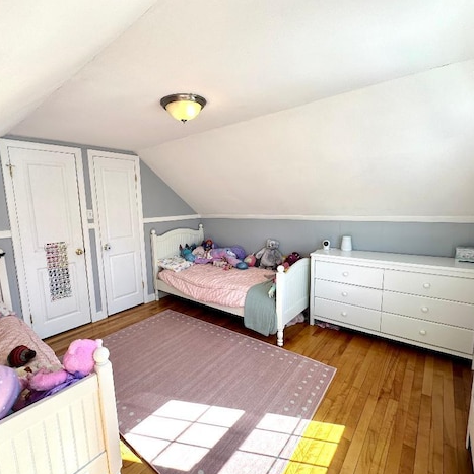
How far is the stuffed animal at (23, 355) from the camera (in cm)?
157.5
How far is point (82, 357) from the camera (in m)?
1.30
